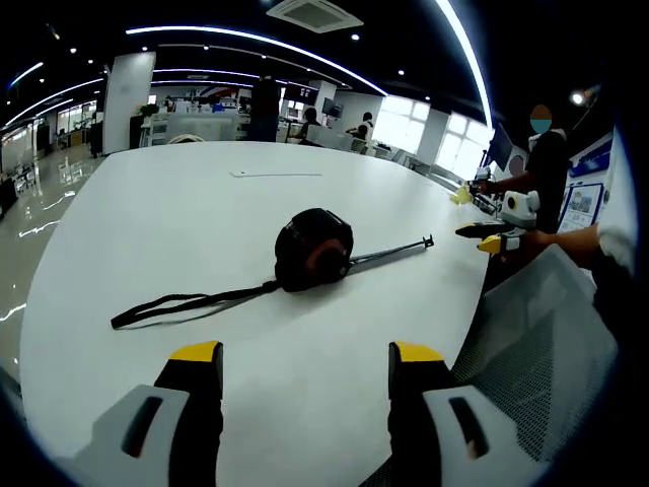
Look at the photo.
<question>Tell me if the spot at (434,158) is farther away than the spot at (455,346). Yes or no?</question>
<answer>Yes</answer>
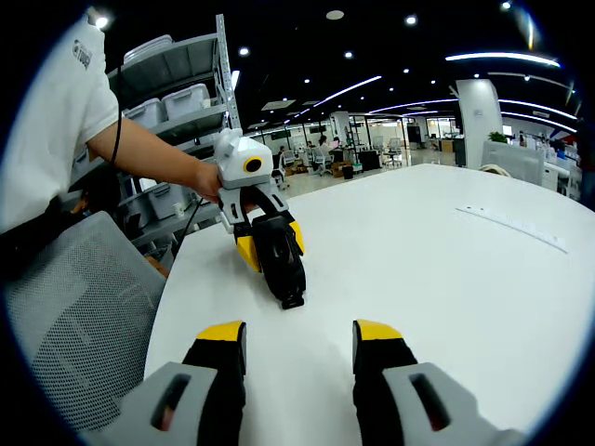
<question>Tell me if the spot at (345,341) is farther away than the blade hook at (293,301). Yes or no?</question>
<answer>No</answer>
